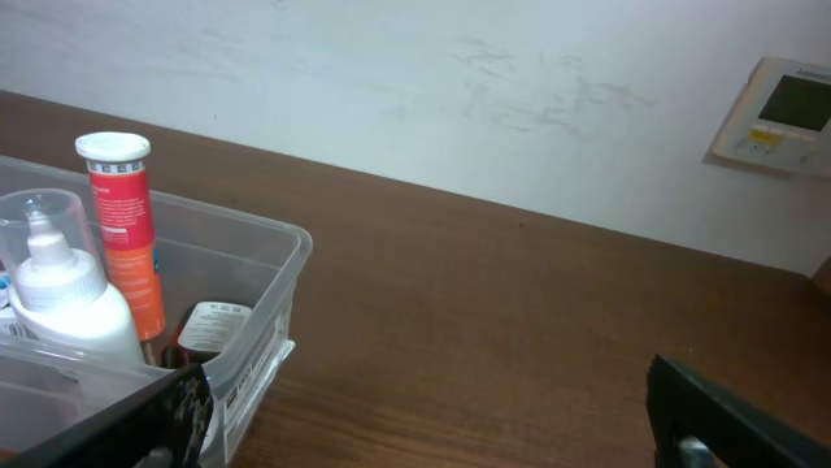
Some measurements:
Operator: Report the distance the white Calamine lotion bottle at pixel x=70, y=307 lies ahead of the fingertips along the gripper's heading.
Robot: around 2.8in
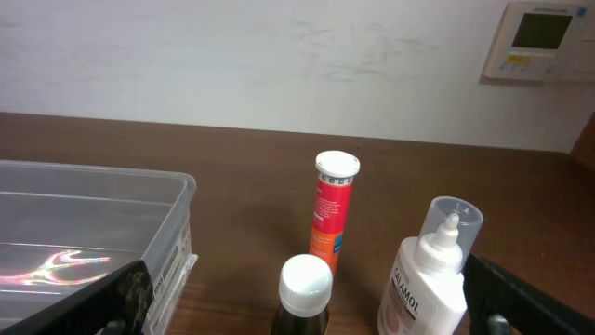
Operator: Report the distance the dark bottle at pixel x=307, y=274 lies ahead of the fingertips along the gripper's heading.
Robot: around 2.1in
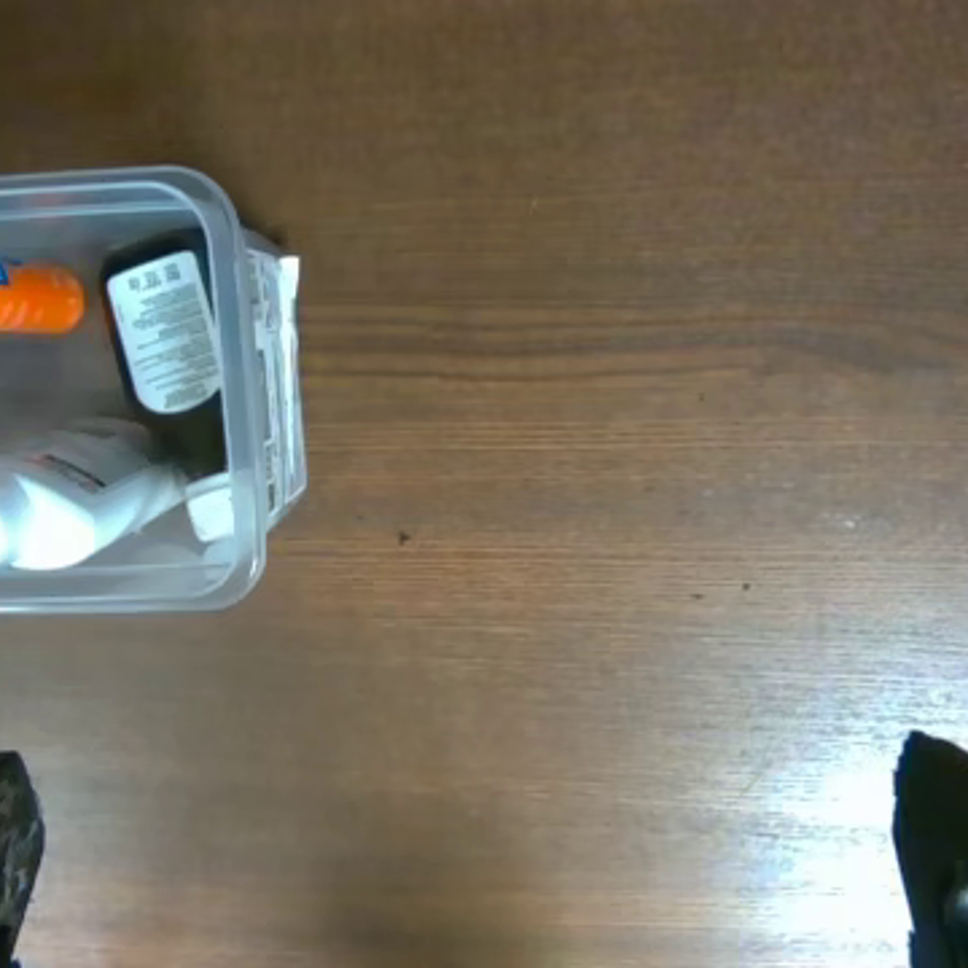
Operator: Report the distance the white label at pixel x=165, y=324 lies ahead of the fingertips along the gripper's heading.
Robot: around 9.3in
